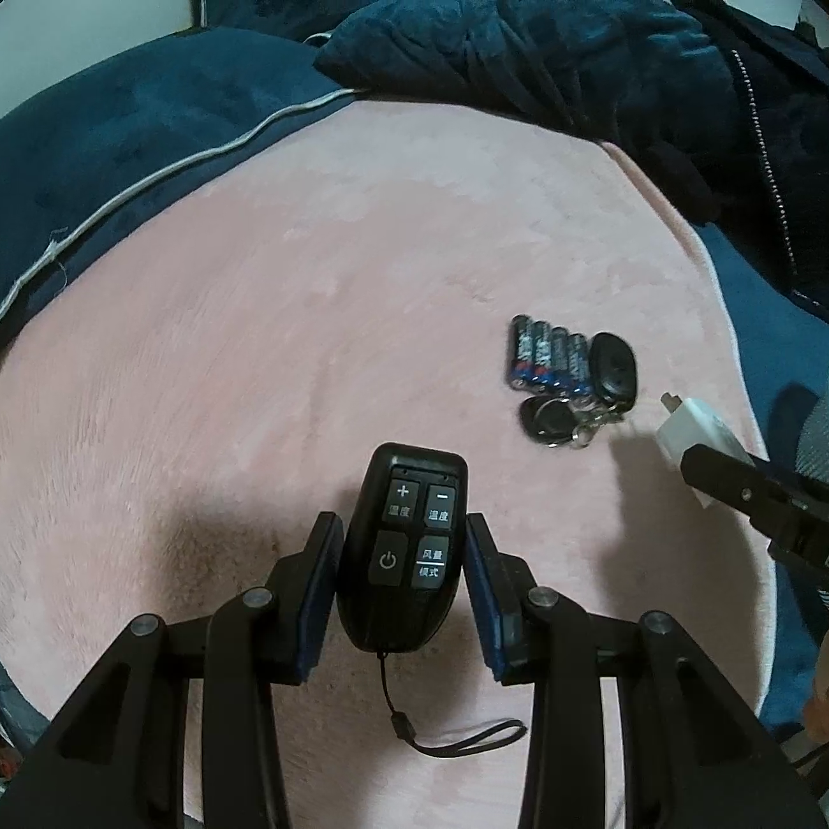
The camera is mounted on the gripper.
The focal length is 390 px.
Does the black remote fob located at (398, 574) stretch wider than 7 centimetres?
nope
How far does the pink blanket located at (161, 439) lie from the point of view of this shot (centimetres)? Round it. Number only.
16
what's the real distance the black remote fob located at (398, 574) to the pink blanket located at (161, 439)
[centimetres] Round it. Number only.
13
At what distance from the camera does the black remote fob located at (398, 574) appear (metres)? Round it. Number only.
0.10
